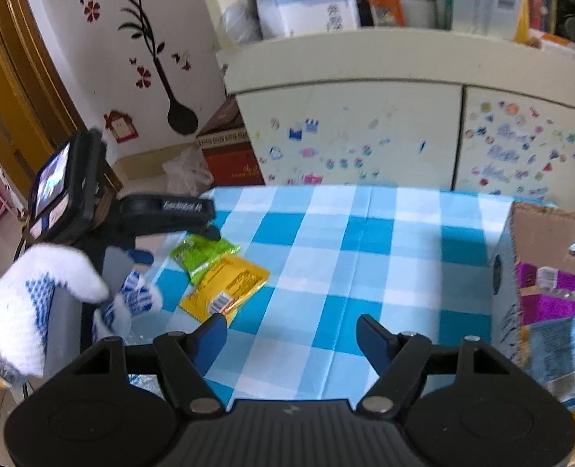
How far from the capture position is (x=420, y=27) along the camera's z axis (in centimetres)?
22.8

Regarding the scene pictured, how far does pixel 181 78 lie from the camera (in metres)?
0.815

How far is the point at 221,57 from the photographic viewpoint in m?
0.291

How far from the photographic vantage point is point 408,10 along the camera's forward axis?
0.713 feet

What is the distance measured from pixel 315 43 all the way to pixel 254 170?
396 mm

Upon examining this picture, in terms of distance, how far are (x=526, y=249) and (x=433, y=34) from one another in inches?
8.89

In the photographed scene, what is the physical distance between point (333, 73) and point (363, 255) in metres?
0.197

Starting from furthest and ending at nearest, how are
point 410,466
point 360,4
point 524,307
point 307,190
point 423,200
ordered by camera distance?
1. point 307,190
2. point 423,200
3. point 360,4
4. point 524,307
5. point 410,466

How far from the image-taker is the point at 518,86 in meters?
0.209

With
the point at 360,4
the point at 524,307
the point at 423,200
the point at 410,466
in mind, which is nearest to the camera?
the point at 410,466

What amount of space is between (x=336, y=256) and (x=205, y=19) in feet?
2.543

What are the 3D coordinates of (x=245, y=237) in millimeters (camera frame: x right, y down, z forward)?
(-52, 4, 362)

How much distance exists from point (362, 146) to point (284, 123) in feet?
0.322

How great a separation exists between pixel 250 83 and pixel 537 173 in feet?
1.234

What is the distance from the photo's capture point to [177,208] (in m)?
0.224

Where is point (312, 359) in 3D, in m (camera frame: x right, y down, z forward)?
(0.021, 0.108, 0.235)

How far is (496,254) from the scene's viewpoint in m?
0.232

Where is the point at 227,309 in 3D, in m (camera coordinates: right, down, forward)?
(-0.058, 0.073, 0.272)

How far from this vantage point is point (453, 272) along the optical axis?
10.18 inches

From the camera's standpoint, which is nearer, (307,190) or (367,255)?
(367,255)

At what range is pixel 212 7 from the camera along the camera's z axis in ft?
0.836

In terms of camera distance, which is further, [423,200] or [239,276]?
[423,200]

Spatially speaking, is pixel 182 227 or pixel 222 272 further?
pixel 222 272
